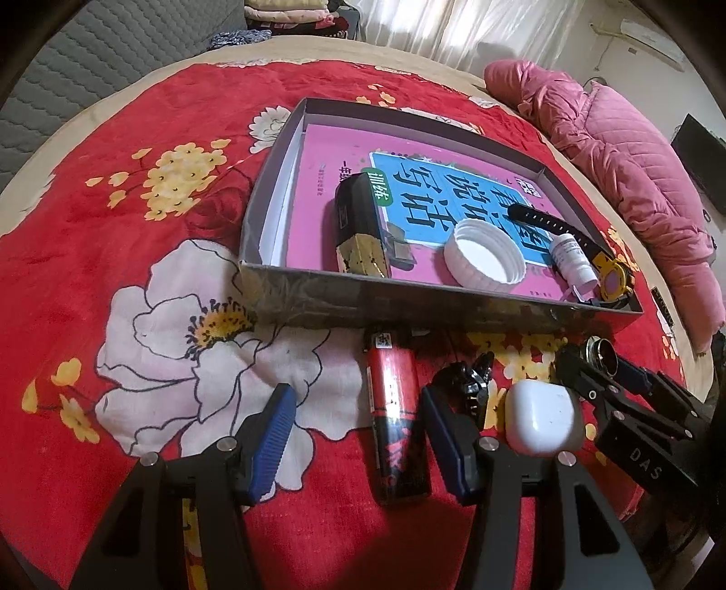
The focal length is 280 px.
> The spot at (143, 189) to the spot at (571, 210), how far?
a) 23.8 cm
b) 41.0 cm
b
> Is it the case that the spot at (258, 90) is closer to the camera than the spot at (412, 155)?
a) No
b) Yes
a
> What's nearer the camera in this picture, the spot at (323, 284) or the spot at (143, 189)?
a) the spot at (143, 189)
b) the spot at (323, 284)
b
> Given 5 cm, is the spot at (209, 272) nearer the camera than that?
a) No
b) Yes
a
